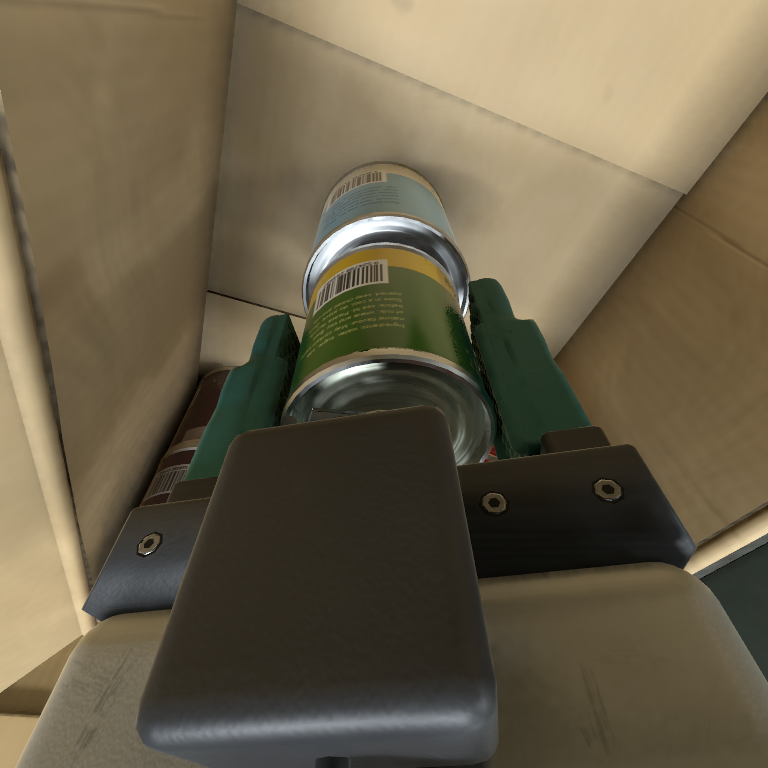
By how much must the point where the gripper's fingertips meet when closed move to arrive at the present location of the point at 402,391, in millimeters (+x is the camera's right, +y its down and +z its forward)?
(5, 23, -46)

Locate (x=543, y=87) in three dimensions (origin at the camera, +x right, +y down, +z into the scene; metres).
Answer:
(0.077, -0.142, 0.198)

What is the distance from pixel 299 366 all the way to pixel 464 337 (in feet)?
0.165

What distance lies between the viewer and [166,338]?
0.208 m

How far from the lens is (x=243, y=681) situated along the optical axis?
1.39 inches

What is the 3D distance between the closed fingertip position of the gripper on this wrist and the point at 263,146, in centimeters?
13.4

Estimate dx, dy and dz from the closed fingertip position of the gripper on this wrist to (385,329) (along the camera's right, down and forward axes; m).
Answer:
(0.001, 0.006, -0.048)

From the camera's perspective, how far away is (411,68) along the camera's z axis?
19.3 cm

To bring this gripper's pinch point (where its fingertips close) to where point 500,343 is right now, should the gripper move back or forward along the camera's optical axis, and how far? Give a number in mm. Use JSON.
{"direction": "back", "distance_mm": 42}

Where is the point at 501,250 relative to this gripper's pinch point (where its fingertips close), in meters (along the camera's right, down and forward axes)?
(0.073, -0.061, 0.097)

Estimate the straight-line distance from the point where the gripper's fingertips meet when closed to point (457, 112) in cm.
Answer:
13.1

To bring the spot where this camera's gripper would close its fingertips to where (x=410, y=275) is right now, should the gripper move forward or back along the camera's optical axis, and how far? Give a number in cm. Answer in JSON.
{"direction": "back", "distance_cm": 2.2}

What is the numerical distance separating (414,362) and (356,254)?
0.066 meters

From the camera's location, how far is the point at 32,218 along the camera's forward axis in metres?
0.088

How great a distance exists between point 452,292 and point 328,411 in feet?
0.222

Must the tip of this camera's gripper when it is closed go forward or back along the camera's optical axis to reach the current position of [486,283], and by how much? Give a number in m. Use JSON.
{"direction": "back", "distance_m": 0.018}

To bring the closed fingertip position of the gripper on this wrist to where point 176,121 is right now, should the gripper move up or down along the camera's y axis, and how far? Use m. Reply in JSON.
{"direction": "up", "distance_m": 0.074}

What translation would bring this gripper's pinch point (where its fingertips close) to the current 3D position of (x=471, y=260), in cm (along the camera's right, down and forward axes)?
(5.5, -5.6, 10.1)

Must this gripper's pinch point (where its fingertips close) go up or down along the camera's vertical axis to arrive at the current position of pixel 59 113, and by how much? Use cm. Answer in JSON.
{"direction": "up", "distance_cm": 3.7}

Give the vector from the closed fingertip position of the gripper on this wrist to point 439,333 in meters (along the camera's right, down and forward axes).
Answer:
(0.015, 0.007, -0.043)
